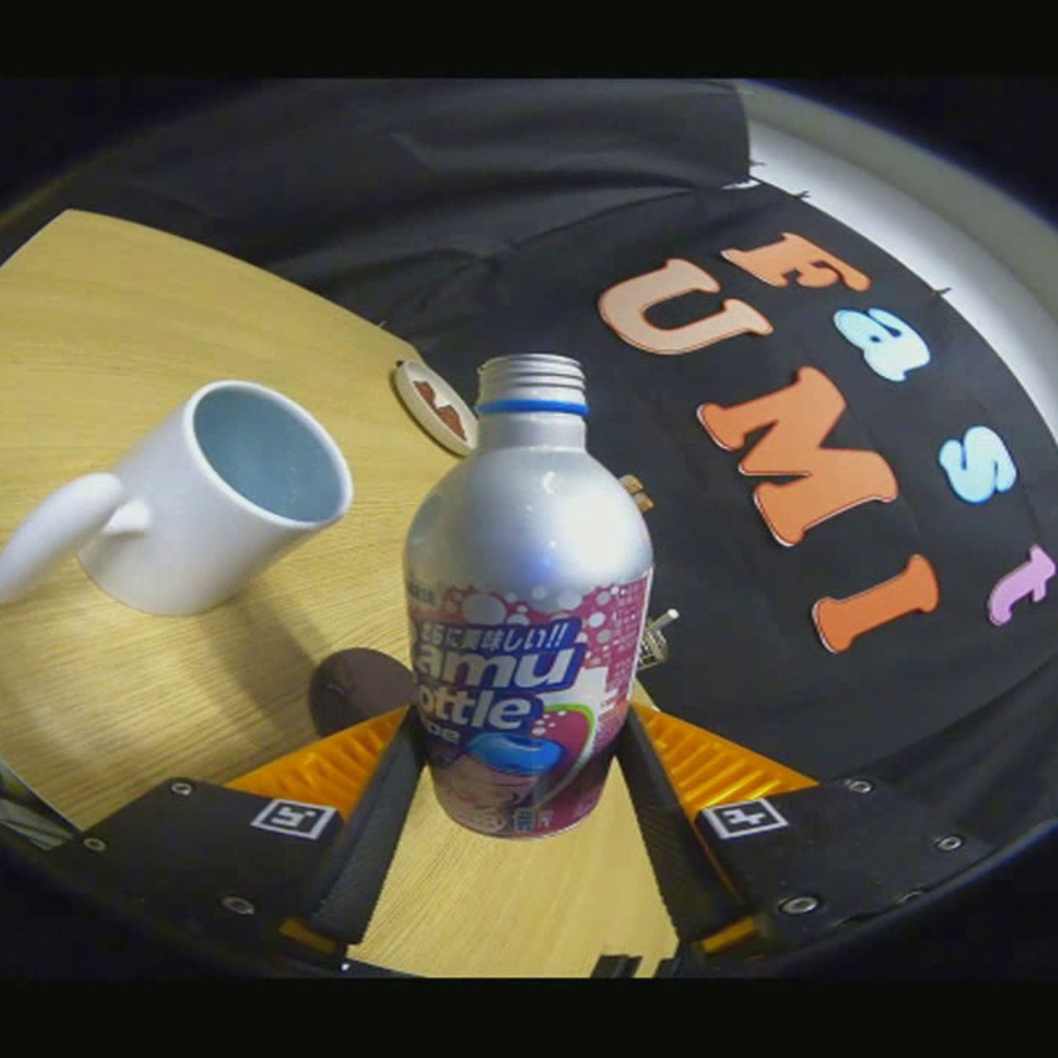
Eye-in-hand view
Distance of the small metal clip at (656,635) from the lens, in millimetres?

~652 mm

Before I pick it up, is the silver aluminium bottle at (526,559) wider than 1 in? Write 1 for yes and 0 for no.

1

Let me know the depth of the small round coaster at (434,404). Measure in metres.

~0.645 m

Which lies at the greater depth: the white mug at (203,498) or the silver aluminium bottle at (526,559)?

The white mug

